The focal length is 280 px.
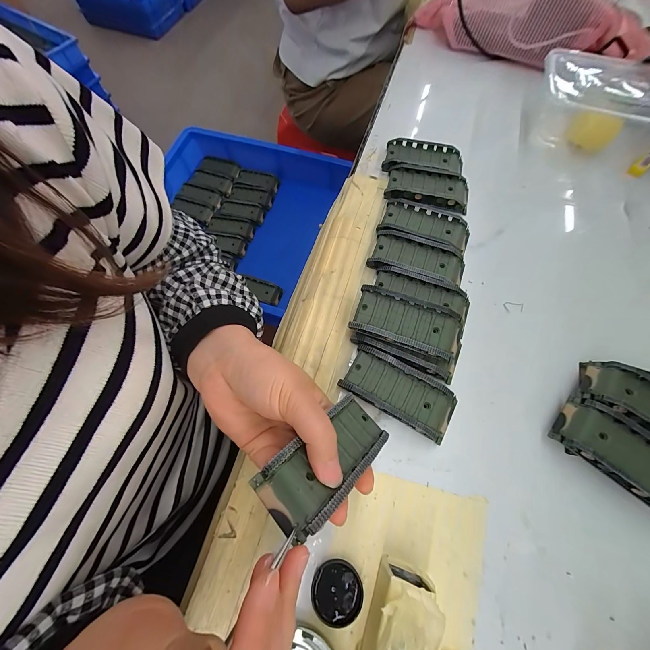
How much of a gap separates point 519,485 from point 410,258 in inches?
8.80

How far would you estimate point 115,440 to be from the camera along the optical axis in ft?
0.560

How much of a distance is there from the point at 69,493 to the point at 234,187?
2.092 feet

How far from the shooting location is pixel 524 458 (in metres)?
0.236

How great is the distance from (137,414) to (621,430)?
1.161 feet

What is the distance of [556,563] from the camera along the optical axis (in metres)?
0.210

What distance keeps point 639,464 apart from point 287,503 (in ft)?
0.869

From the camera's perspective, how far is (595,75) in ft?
1.131

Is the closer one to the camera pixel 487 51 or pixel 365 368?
pixel 365 368

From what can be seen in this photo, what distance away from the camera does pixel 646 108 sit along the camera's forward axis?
319 millimetres

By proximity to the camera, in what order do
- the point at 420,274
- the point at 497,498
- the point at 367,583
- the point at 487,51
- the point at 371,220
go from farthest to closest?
the point at 487,51 → the point at 371,220 → the point at 420,274 → the point at 497,498 → the point at 367,583

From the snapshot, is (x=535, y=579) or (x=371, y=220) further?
(x=371, y=220)

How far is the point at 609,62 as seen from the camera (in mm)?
348

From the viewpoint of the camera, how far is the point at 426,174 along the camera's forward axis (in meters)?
0.339

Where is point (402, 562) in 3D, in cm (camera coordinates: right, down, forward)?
(5.8, 17.6, 20.9)

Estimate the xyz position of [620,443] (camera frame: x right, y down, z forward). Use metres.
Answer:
(0.229, 0.092, 0.217)

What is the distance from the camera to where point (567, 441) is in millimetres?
222

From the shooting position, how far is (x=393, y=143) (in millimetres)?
360

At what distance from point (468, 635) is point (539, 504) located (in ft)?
0.345

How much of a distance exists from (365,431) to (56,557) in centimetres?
18.9

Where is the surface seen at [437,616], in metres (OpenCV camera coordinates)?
(0.065, 0.170, 0.164)

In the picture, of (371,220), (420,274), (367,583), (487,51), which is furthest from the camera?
(487,51)
